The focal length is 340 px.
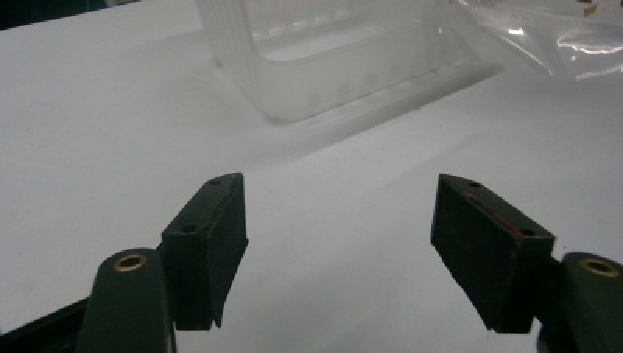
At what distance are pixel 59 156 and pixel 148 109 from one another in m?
0.066

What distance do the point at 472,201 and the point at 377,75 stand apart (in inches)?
7.49

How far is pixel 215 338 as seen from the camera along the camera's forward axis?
14.7 centimetres

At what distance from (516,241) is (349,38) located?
302 mm

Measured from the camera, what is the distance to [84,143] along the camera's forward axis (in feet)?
0.743

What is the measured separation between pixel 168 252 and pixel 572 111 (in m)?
0.310

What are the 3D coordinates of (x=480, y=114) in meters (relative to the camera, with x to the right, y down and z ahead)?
(0.128, -0.047, 0.257)

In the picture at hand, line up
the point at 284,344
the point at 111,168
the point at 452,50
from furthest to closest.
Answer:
1. the point at 452,50
2. the point at 111,168
3. the point at 284,344

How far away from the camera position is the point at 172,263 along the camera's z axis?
0.068m

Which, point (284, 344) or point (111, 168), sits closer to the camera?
point (284, 344)

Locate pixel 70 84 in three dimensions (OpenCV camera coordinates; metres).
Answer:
(-0.195, -0.074, 0.270)

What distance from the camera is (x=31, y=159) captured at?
0.216 meters

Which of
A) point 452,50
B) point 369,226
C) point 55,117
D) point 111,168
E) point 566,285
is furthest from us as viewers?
point 452,50

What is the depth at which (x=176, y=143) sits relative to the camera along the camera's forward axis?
22.8 centimetres

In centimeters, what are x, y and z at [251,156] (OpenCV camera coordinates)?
(-3.9, -1.3, 22.2)

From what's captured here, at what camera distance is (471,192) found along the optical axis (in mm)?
88

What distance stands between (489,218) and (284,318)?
10.9 cm

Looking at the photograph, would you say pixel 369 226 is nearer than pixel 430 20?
Yes

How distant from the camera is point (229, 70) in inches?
10.67

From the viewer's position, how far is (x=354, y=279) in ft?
0.548

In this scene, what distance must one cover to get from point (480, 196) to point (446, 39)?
8.93 inches

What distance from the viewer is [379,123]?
247mm

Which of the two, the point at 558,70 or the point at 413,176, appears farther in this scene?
the point at 558,70
